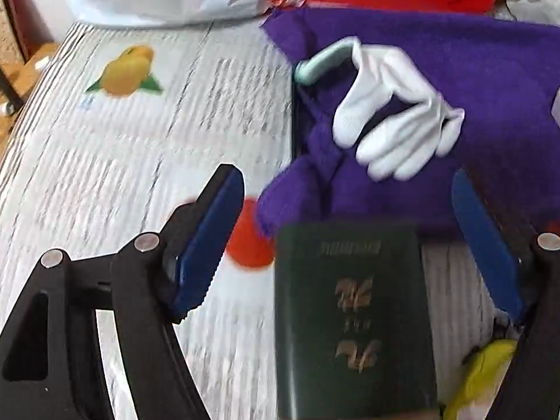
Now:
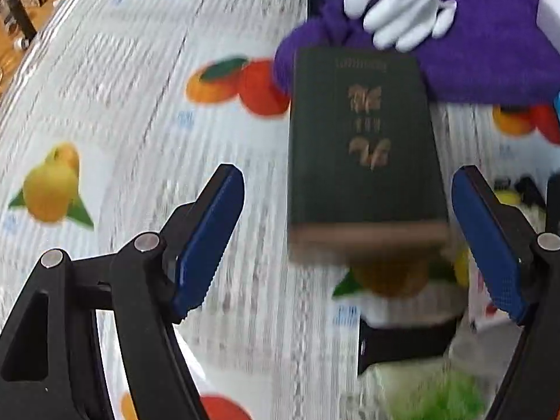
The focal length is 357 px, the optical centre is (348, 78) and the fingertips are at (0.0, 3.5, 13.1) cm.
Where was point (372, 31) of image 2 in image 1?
[366, 163]
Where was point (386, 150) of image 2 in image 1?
[375, 352]
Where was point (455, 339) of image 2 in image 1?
out of view
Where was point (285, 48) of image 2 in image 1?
[266, 202]
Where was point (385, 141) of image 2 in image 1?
[374, 341]
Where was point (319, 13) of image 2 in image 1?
[305, 146]
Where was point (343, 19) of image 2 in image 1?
[333, 148]
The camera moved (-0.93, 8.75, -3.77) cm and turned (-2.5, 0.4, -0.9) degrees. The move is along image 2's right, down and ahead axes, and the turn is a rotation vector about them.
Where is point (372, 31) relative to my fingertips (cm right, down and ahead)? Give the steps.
Match in image 1: (366, 163)
Lens distortion: small
Corrected for the turn = (366, 163) rotated by (2.5, -0.4, 0.9) degrees = (362, 147)
Disparity in y = 147 - 31 = 116 px
Pixels from centre = 147 - 78 = 69 px
Depth = (focal length * move down - pixels from centre * move ahead) / disparity = (357 * 8.75 - 69 * (-3.77)) / 116 = (3123.75 - (-260.13)) / 116 = 3383.88 / 116 = 29.2 cm
Right of the camera = (x - centre x) * depth / focal length = (372 - 348) * 29.2 / 357 = 2.0 cm
Down from the camera = (y - centre y) * depth / focal length = (31 - 78) * 29.2 / 357 = -3.8 cm
Offset = (right, down, depth) - fingertips = (2.0, -3.8, 29.2) - (0.0, 3.5, 13.1) = (2.0, -7.3, 16.1) cm
Between the fingers? no
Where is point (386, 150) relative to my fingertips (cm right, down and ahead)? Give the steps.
Match in image 1: (375, 352)
Lens distortion: too large to triangulate
Estimated depth: about 17.6 cm
Right of the camera: about 1.9 cm
Down from the camera: about 3.7 cm
Offset = (right, down, depth) - fingertips = (1.9, 3.7, 17.6) - (0.0, 3.5, 13.1) = (1.9, 0.2, 4.5) cm
Between the fingers? no
